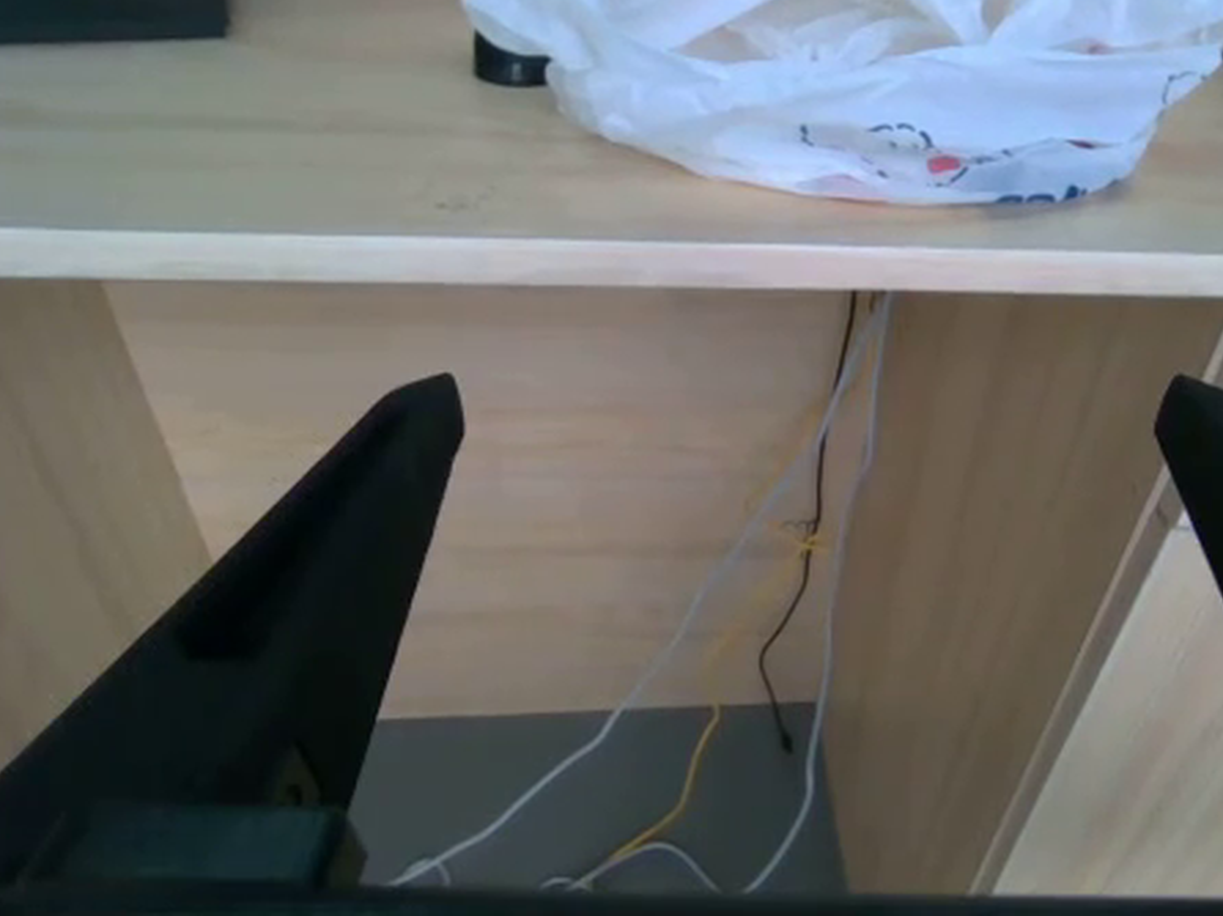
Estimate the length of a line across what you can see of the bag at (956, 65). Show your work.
True size: about 30.5 cm
Edge pixels: (549, 65), (1216, 65)
Size in the image = 1216 - 549 = 667 px
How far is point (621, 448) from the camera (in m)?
0.978
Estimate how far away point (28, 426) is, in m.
0.728
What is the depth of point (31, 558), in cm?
74.3
